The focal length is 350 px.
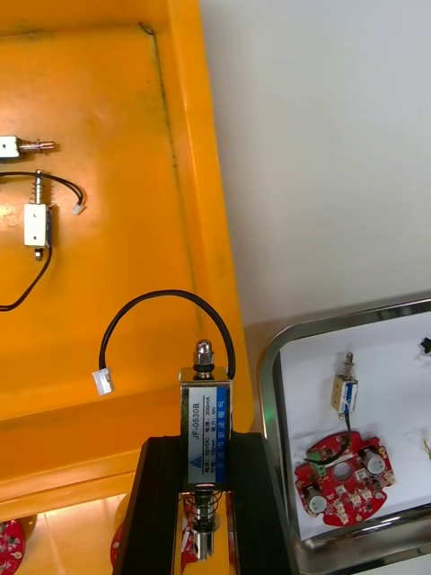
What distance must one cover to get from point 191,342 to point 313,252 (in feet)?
0.410

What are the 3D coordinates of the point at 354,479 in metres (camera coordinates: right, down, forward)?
(0.138, 0.188, 0.328)

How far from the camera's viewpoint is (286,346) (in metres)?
0.301

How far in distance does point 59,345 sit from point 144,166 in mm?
151

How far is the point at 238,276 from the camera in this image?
0.286 m

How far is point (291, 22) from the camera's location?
0.253 meters

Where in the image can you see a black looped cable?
[169,293]

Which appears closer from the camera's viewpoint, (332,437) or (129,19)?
(129,19)

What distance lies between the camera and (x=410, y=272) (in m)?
0.307

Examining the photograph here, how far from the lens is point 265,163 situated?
0.271 metres

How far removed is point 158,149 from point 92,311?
0.430 feet

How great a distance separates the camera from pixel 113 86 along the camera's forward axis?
243mm

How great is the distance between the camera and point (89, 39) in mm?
236

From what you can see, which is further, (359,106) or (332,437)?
(332,437)

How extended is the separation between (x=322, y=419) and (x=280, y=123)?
256mm

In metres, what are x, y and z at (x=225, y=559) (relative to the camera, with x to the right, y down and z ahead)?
(0.018, 0.271, 0.337)

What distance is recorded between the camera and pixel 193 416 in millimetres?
98

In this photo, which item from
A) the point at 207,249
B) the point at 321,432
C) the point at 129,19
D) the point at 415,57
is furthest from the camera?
the point at 321,432
